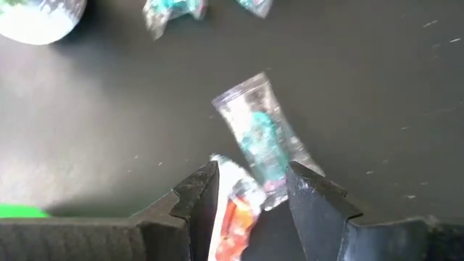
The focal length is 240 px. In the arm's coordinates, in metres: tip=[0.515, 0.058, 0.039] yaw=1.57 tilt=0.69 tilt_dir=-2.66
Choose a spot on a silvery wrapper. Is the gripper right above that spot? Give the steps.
Silvery wrapper: at (249, 100)
Where the gripper would land: (272, 178)
Error right in the image ~ -0.013 m
Error up in the image ~ 0.053 m
Image right, in the arm's axes = (cos(yaw), sin(yaw)) = (cos(1.57), sin(1.57)) = (0.001, 1.000)
Image up, in the arm's axes = (-sin(yaw), cos(yaw)) = (-1.000, 0.001)
Move = error right * image right + error up * image up = -0.013 * (0.001, 1.000) + 0.053 * (-1.000, 0.001) = (-0.053, -0.013) m
New position = tip + move = (0.515, 0.058) + (-0.053, -0.013) = (0.462, 0.045) m
Length of the move = sqrt((-0.053)**2 + (-0.013)**2) = 0.055 m
Lined up (within 0.02 m)? 0.055 >= 0.02, so no
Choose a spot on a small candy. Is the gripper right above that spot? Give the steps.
Small candy: at (160, 11)
Where the gripper would land: (272, 178)
Error right in the image ~ -0.084 m
Error up in the image ~ 0.139 m
Image right, in the arm's axes = (cos(yaw), sin(yaw)) = (cos(1.57), sin(1.57)) = (0.001, 1.000)
Image up, in the arm's axes = (-sin(yaw), cos(yaw)) = (-1.000, 0.001)
Move = error right * image right + error up * image up = -0.084 * (0.001, 1.000) + 0.139 * (-1.000, 0.001) = (-0.139, -0.084) m
New position = tip + move = (0.515, 0.058) + (-0.139, -0.084) = (0.376, -0.026) m
Length of the move = sqrt((-0.139)**2 + (-0.084)**2) = 0.162 m
Lined up (within 0.02 m)? 0.162 >= 0.02, so no
